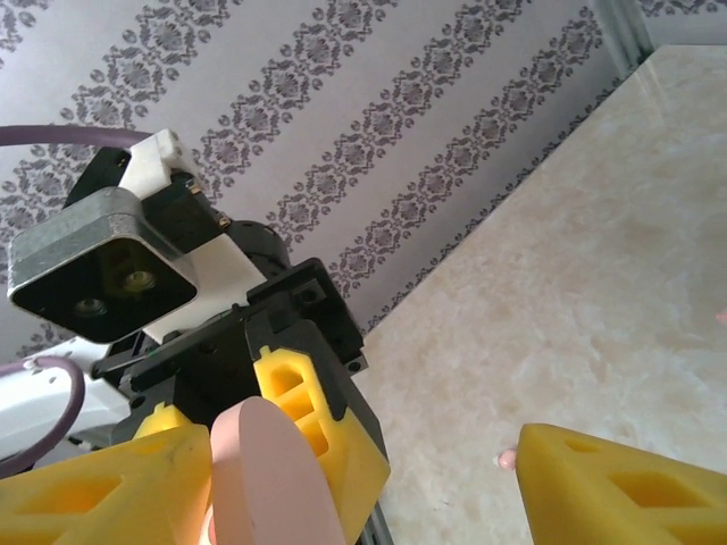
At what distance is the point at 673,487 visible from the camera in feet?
0.225

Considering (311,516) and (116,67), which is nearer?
(311,516)

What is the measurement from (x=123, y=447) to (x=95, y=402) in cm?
27.0

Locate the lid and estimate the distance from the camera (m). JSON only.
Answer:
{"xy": [274, 483], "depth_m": 0.089}

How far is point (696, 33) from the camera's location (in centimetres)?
59.7

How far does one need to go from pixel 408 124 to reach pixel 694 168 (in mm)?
364

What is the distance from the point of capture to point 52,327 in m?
0.642

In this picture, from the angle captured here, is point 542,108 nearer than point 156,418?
No

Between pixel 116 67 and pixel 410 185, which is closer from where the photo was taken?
pixel 116 67

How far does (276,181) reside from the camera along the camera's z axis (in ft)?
2.116

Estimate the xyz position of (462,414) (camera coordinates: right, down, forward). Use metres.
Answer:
(0.116, 0.161, 0.522)

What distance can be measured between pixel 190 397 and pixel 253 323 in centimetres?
4.2

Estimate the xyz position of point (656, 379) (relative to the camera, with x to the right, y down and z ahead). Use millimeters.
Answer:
(266, 93, 403)

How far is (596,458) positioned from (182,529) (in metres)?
0.073

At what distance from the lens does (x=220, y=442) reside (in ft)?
0.302

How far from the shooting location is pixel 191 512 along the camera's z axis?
83mm

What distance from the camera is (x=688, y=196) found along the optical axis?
48.2 centimetres

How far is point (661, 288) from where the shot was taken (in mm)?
447
